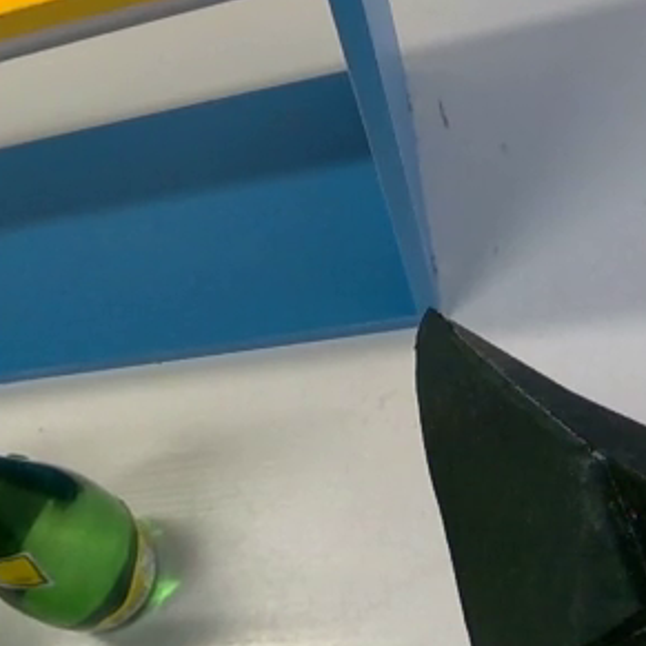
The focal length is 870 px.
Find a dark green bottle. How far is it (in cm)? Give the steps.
Location: (63, 553)
Endpoints: (5, 599), (49, 467)
Apparent span = √((49 − 5)² + (599 − 467)²) = 139 px
Actual span ≈ 6.0 cm
Distance from the camera = focal length × actual span / apparent span = 870 × 6.0 / 139 = 37.6 cm
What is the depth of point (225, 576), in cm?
44.7
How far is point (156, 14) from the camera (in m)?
0.719
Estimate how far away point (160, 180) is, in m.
0.602
